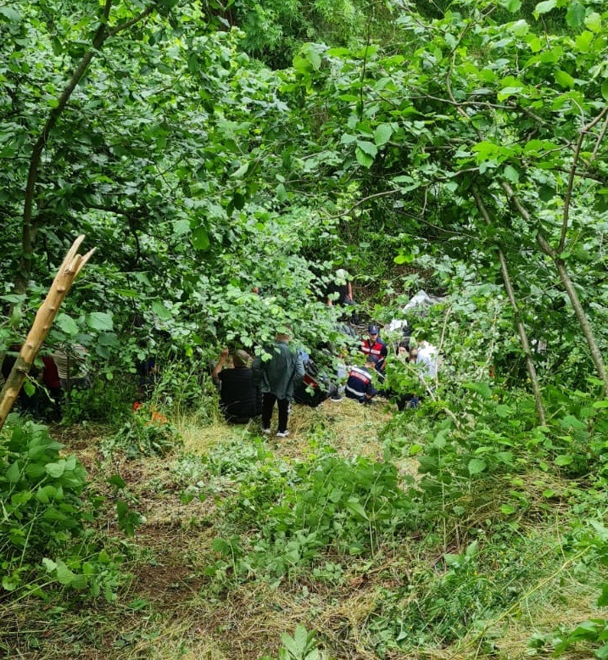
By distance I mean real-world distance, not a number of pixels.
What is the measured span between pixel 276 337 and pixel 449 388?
159 inches

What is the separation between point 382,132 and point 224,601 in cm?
308

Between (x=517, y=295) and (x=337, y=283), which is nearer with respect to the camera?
(x=517, y=295)

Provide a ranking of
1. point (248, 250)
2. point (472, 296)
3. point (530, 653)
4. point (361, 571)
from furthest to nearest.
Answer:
point (248, 250), point (472, 296), point (361, 571), point (530, 653)

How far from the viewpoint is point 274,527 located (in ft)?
15.9

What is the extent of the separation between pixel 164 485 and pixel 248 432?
265cm

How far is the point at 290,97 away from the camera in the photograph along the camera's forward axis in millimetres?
4551

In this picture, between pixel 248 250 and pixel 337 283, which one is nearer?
pixel 248 250

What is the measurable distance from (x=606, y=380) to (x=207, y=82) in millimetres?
2991

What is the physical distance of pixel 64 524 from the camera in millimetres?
3902

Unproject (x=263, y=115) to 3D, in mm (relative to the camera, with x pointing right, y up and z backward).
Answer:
(-264, 1387, -4133)

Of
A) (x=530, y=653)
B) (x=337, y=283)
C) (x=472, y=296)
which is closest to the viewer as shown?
(x=530, y=653)

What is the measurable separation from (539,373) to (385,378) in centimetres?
130

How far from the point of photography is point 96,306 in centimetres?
429

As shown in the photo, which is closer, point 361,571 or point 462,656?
point 462,656

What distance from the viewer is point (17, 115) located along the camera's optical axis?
3840 millimetres

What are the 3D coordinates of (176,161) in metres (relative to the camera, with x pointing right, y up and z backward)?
(-0.83, 1.09, -4.14)

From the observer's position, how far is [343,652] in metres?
3.36

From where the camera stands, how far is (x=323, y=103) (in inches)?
154

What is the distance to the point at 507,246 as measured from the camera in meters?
4.13

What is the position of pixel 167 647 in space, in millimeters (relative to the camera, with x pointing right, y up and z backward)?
(-784, -1823, -3664)

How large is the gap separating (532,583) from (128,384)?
23.1ft

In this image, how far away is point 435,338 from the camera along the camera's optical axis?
5.70m
